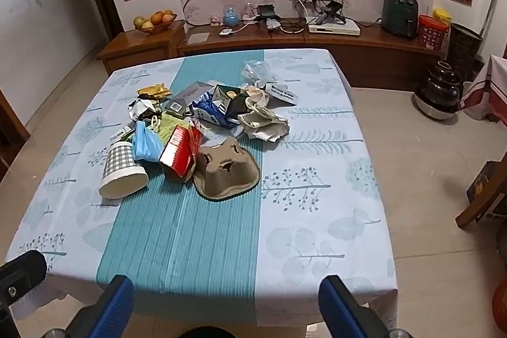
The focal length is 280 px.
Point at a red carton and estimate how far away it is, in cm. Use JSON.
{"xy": [180, 156], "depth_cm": 44.0}
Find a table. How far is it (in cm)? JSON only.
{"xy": [317, 235], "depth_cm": 37.3}
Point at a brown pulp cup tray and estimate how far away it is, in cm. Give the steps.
Pixel: (227, 169)
Edge pixels: (192, 181), (254, 158)
Size in the image = sqrt((254 - 192)^2 + (181 - 158)^2) = 66 px
Real size ≈ 10.7 cm
Distance from the camera = focal length * real size / size in the image = 280 * 10.7 / 66 = 45.4 cm
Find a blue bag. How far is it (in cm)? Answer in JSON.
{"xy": [145, 143], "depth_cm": 46.2}
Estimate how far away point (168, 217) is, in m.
0.43
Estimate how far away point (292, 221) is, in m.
0.39
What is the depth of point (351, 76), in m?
1.59
